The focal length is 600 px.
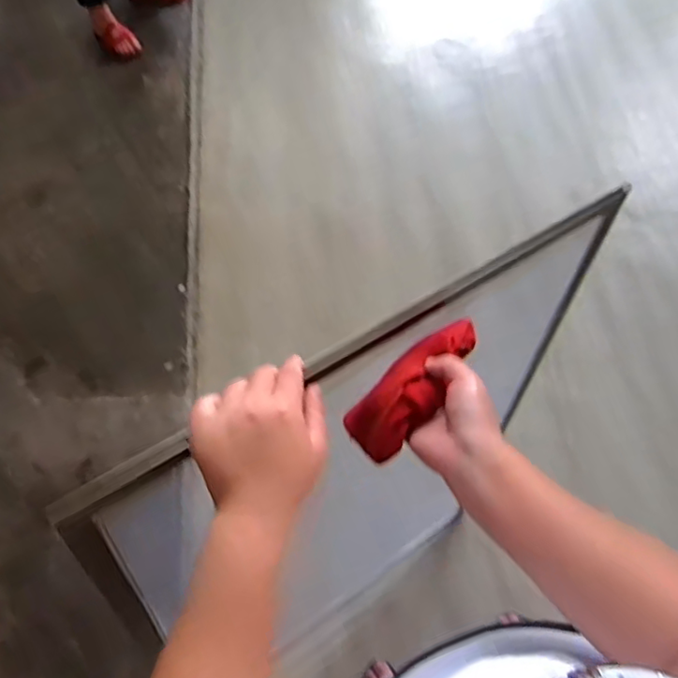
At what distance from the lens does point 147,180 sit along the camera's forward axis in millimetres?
1927

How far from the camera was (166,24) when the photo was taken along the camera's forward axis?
2.316 metres

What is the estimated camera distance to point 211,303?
1753 mm

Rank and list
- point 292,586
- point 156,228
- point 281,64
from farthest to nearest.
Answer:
1. point 281,64
2. point 156,228
3. point 292,586

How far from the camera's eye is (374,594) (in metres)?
1.341

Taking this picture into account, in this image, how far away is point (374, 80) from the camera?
7.035 ft

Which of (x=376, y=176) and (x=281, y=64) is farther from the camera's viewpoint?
(x=281, y=64)

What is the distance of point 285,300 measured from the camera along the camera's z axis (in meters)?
1.763

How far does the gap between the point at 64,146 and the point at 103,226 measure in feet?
1.340

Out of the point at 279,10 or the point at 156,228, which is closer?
the point at 156,228

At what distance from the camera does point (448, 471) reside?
0.472 meters

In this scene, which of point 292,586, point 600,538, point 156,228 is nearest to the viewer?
point 600,538

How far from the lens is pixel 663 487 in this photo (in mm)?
1525

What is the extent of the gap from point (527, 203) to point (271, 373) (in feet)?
4.923

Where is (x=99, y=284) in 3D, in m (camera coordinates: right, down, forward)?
(-0.716, -0.164, 1.803)

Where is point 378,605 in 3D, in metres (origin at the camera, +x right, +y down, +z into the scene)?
(0.088, 0.591, 1.335)

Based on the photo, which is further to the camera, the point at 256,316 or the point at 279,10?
the point at 279,10

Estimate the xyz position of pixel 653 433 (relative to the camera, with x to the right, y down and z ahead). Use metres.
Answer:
(0.841, 0.252, 1.613)

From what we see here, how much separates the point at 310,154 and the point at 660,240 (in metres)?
1.099

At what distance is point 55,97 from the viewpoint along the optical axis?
216.6 cm

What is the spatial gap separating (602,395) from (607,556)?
4.041ft

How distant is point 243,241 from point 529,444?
39.69 inches

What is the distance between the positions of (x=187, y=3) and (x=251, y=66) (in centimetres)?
45.7
